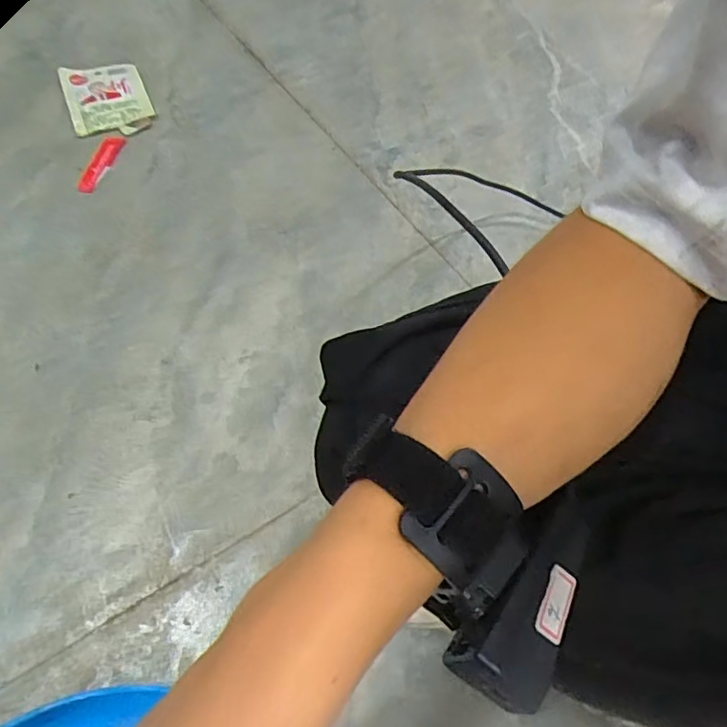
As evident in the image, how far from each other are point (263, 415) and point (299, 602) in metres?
0.299

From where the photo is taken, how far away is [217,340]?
18.98 inches

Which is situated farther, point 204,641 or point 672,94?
point 204,641

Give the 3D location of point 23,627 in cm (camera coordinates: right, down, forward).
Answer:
(-22.4, 17.4, 36.1)

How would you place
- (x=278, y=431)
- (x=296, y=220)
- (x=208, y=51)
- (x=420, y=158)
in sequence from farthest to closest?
(x=208, y=51)
(x=420, y=158)
(x=296, y=220)
(x=278, y=431)

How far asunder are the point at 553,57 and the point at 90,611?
2.689 feet

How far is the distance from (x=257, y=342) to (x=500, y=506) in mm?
342

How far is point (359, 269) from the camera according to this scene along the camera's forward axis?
531 mm

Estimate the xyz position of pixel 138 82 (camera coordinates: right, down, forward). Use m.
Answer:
(-0.271, -0.337, 0.658)

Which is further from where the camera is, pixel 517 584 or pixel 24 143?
pixel 24 143

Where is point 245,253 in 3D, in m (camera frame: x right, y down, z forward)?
(-0.114, -0.106, 0.530)

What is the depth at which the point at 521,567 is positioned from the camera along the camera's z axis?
19.1 centimetres

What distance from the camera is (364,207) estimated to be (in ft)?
1.869

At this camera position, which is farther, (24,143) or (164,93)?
(164,93)

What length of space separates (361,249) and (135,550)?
334mm

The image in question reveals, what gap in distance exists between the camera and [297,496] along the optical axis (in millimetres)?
414

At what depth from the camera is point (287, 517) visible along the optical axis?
405 mm

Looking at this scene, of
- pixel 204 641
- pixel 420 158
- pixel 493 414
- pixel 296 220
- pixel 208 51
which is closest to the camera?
pixel 493 414

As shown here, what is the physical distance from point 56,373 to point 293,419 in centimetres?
20.3

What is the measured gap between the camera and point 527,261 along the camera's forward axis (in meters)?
0.230

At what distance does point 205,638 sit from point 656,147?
1.211 feet

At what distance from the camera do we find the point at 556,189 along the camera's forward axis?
23.56 inches

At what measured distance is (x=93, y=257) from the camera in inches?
20.69
